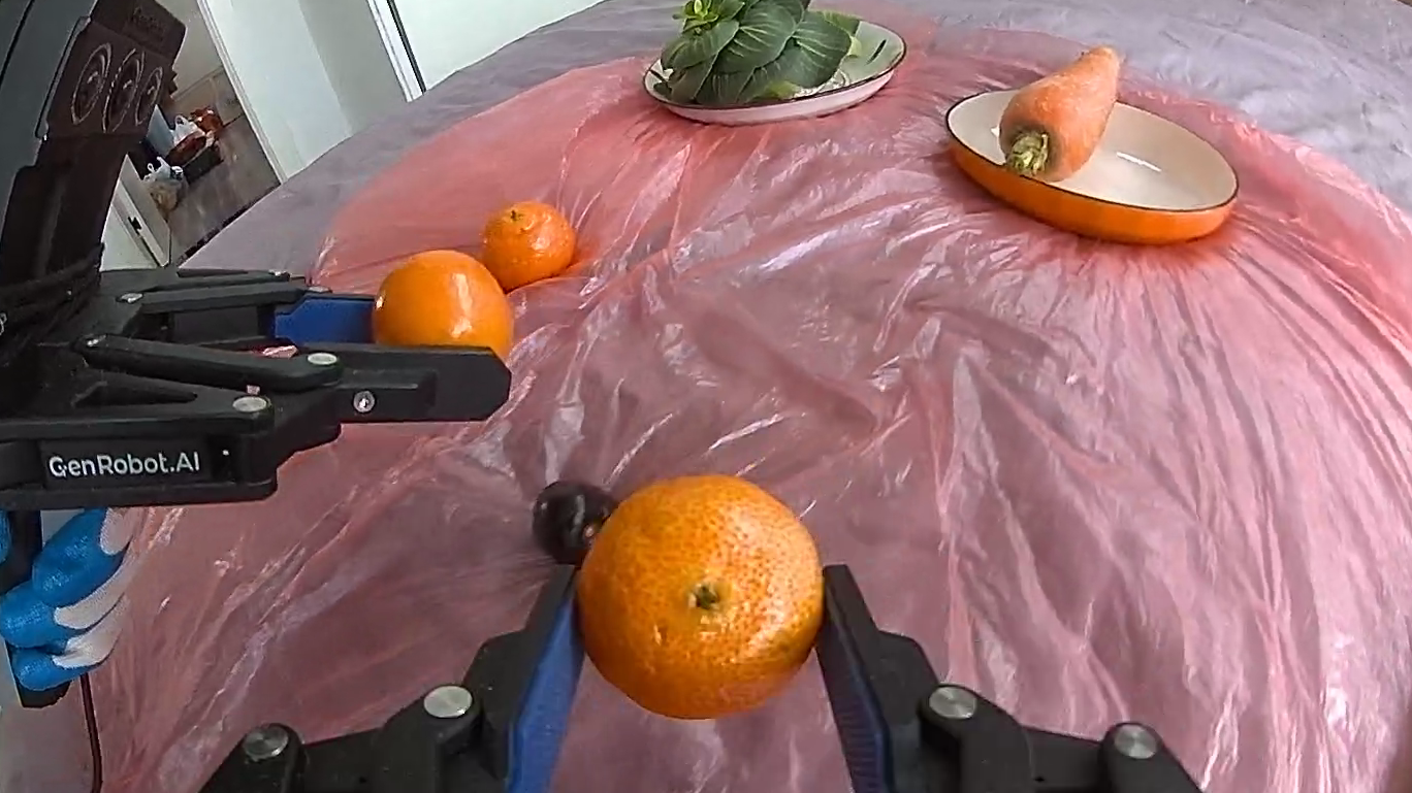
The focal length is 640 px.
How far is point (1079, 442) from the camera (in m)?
0.164
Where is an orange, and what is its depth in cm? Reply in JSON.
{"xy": [697, 592], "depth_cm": 9.8}
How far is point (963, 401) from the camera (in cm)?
18.4
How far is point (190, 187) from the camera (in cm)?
320.9
